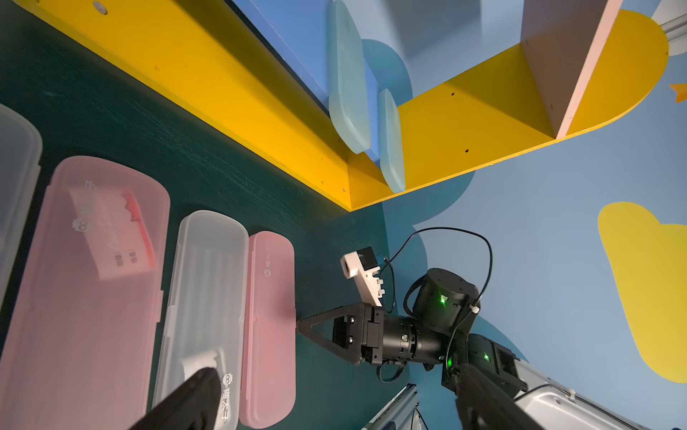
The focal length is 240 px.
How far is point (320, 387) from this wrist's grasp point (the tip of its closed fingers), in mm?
339

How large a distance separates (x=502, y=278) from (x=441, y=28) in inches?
23.43

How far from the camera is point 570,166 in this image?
2.039 feet

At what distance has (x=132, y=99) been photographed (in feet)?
0.773

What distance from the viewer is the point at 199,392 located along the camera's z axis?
8.3cm

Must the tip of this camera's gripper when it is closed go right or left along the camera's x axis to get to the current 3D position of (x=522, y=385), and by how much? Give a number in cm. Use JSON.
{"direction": "right", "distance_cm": 21.4}

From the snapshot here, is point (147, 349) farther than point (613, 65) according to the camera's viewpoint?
No

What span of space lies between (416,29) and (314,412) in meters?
0.697

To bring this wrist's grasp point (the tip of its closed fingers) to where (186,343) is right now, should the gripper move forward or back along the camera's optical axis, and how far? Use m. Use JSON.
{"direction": "forward", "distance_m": 0.124}

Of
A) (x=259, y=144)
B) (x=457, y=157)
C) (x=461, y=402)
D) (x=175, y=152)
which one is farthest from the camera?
(x=457, y=157)

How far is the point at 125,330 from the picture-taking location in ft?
0.611

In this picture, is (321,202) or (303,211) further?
(321,202)

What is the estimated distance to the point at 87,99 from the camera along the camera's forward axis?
0.206 meters

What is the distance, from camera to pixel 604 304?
0.554 meters

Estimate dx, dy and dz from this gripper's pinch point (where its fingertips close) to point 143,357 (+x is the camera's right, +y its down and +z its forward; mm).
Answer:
(-158, 42, 98)

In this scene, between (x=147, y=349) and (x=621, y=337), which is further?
(x=621, y=337)

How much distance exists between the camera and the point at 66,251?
0.551ft

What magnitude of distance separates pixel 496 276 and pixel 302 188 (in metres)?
0.589

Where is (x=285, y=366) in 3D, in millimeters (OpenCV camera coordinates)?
(-68, 158, 308)

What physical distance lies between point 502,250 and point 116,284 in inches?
31.44

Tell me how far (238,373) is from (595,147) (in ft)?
2.932

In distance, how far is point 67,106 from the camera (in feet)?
0.640

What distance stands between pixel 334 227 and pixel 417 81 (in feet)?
1.432

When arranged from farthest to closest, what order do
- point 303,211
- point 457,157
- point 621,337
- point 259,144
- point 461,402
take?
point 621,337 → point 457,157 → point 303,211 → point 259,144 → point 461,402

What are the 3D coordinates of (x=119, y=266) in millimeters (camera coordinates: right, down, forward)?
(-174, 24, 190)

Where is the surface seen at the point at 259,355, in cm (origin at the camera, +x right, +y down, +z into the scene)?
(-9.3, 13.2, 28.0)

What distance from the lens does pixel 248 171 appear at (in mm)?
343
